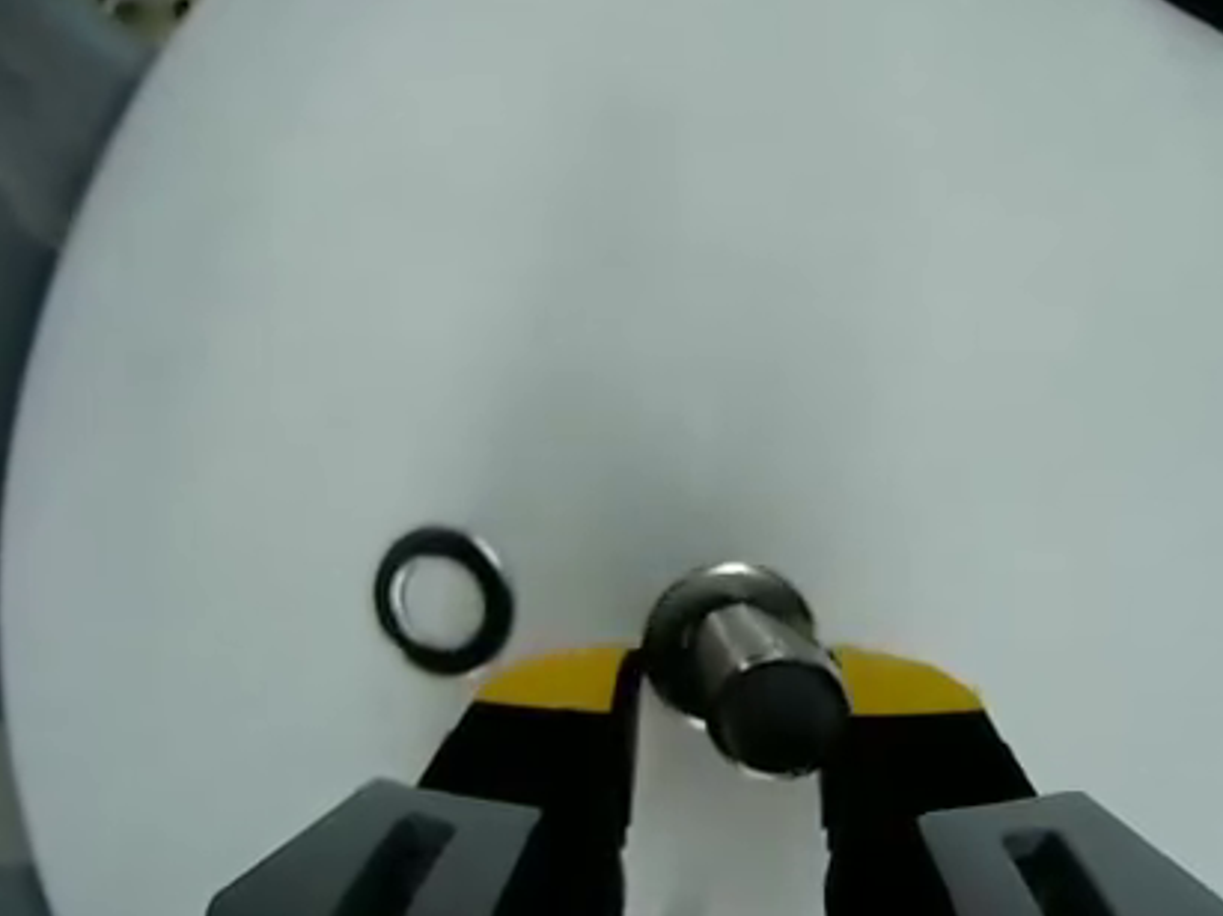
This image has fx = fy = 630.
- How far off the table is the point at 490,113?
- Roughly 0 mm.
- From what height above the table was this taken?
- Roughly 141 mm.
